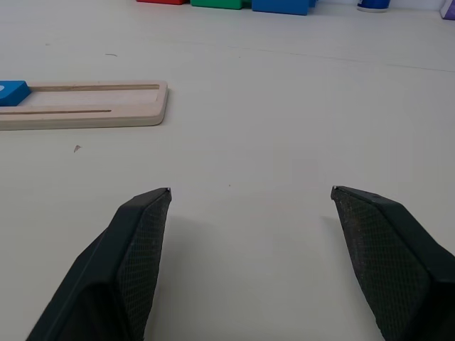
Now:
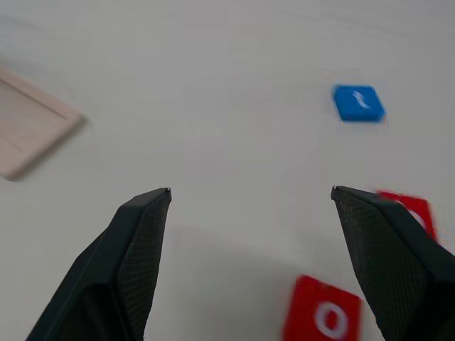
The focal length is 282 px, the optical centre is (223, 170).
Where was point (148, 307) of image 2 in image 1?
on the gripper
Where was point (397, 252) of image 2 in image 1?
on the gripper
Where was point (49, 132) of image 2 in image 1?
hidden
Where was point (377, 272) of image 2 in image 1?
on the gripper
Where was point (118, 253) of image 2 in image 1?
on the gripper
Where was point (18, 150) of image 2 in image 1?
hidden
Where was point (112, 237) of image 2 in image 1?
on the gripper
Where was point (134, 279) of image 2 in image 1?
on the gripper
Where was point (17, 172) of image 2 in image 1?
hidden
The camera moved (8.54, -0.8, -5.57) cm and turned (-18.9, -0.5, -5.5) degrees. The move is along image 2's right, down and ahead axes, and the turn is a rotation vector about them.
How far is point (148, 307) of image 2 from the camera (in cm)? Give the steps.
In image 1: it moves with the camera, so can't triangulate
Depth: about 7.6 cm
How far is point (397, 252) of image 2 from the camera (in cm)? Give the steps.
In image 1: it moves with the camera, so can't triangulate
Depth: about 6.6 cm
